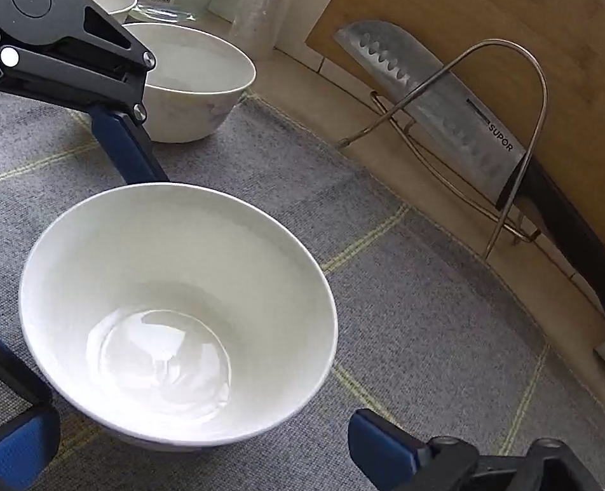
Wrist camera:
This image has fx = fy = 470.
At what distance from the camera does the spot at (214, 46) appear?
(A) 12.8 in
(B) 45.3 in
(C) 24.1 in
(A) 12.8 in
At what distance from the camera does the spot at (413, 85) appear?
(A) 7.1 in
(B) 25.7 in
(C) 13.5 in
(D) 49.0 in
(C) 13.5 in
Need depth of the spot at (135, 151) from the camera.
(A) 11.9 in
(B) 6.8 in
(B) 6.8 in
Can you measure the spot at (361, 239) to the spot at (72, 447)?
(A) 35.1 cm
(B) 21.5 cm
(B) 21.5 cm
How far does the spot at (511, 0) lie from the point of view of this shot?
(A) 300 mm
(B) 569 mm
(A) 300 mm
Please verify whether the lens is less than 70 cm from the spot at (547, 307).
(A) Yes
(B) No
(A) Yes
